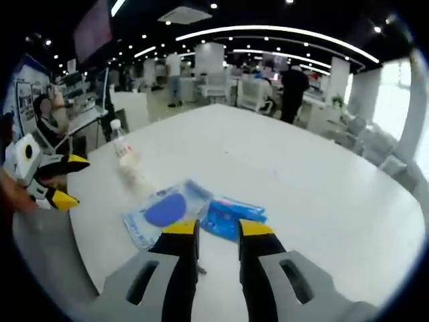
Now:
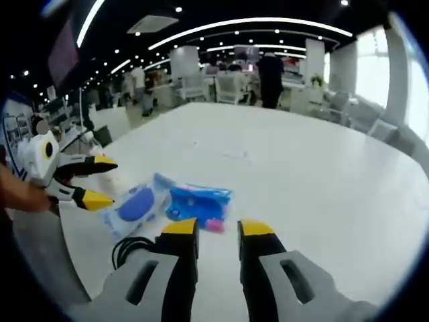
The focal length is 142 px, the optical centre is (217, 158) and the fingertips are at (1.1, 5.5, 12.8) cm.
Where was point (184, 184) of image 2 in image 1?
[220, 196]
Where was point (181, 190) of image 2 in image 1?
[221, 205]
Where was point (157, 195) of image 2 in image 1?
[191, 203]
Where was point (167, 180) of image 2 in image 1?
[202, 190]
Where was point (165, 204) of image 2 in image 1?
[200, 215]
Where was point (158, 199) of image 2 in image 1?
[192, 208]
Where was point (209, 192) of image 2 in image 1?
[243, 208]
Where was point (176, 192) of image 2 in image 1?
[215, 205]
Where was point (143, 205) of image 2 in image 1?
[173, 211]
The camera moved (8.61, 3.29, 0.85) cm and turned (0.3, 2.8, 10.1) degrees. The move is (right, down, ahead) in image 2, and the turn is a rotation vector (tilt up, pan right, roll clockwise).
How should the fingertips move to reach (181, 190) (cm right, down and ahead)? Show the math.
In image 1: (221, 205)
Lens distortion: small
Without the rotation = (221, 205) rotated by (-0.3, -2.8, -10.1) degrees = (222, 205)
Parallax in x = 222 - 181 = 41 px
Pixels from centre = 222 - 217 = 5 px
Depth = (focal length × move right - pixels from centre × move ahead) / parallax = (142 × 8.61 - 5 × 0.85) / 41 = (1222.62 - 4.25) / 41 = 1218.37 / 41 = 29.7 cm
Right of the camera ≈ -7.7 cm
Down from the camera ≈ 7.1 cm
From the fingertips = (right, down, depth) - fingertips = (-7.7, 7.1, 29.7) - (1.1, 5.5, 12.8) = (-8.8, 1.6, 16.9) cm
Would closing now pinch that exact spot? no
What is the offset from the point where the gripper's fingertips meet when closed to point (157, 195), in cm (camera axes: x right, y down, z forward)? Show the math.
In image 1: (191, 203)
Lens distortion: too large to triangulate
Depth ≈ 32.2 cm
Right of the camera ≈ -14.8 cm
Down from the camera ≈ 9.2 cm
From the fingertips = (right, down, depth) - fingertips = (-14.8, 9.2, 32.2) - (1.1, 5.5, 12.8) = (-15.9, 3.7, 19.4) cm
Would closing now pinch that exact spot? no
